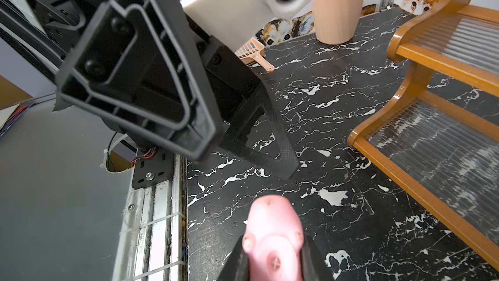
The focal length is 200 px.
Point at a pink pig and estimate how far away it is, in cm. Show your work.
Position in the image: (273, 238)
Opposite edges: (246, 252), (300, 250)
Apparent size = √((300 - 246)² + (252 - 250)²) = 54 px
Real size ≈ 2.1 cm
Distance = focal length × real size / apparent size = 200 × 2.1 / 54 = 7.8 cm
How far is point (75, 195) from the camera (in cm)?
36.3
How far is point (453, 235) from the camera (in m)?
0.246
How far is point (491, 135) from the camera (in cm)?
31.2
